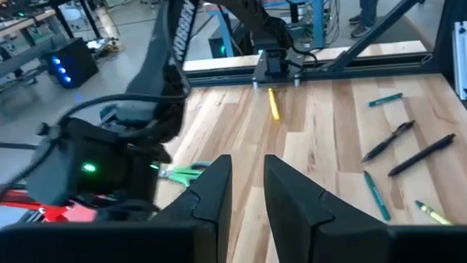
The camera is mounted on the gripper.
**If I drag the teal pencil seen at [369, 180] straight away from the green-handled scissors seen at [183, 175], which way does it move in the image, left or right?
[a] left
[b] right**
b

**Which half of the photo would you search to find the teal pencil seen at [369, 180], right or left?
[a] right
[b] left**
a

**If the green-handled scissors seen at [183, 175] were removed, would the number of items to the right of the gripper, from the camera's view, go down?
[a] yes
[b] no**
b

